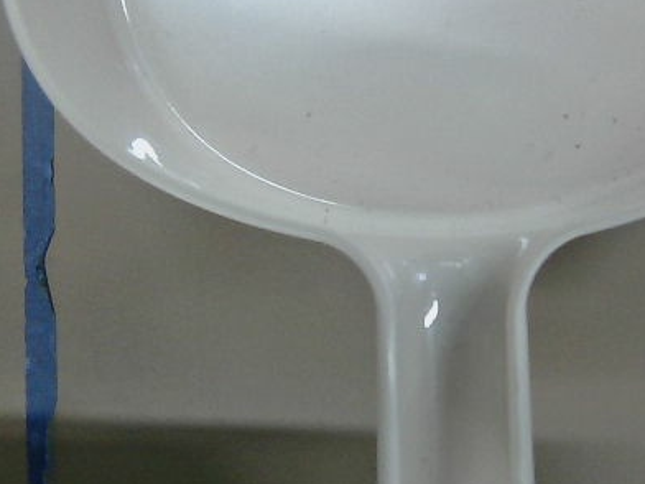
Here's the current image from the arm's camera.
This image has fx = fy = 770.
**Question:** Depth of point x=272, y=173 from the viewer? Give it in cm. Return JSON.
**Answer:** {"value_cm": 22.1}

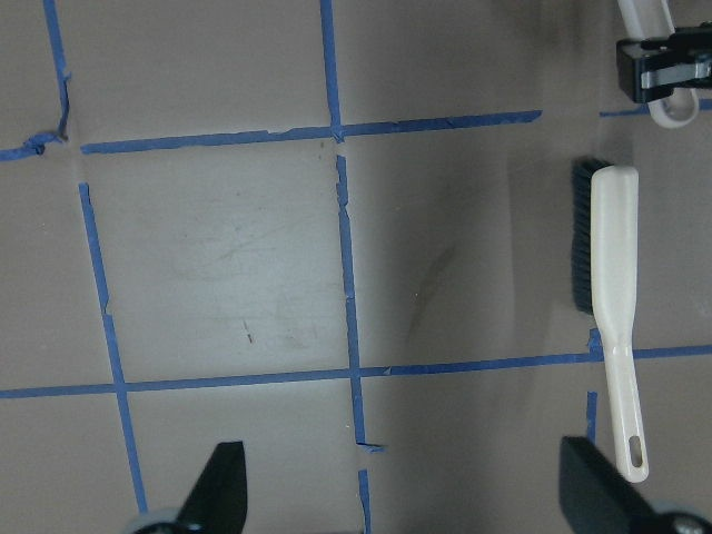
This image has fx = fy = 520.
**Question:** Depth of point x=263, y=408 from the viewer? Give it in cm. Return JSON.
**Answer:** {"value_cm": 53.3}

